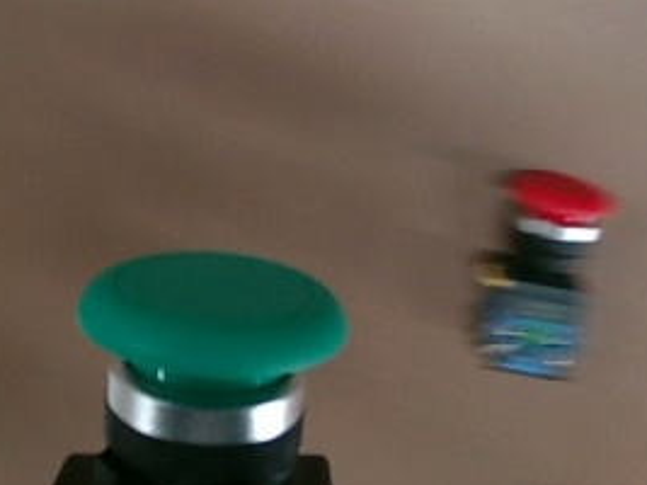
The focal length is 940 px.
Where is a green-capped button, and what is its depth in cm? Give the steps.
Pixel: (212, 328)
Edge pixels: (86, 329), (345, 329)
Apparent size = 345 - 86 = 259 px
Real size ≈ 3.9 cm
Depth = focal length × real size / apparent size = 940 × 3.9 / 259 = 14.2 cm
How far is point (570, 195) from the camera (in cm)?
36.7
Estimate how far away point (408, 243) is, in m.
0.40
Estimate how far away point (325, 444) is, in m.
0.42
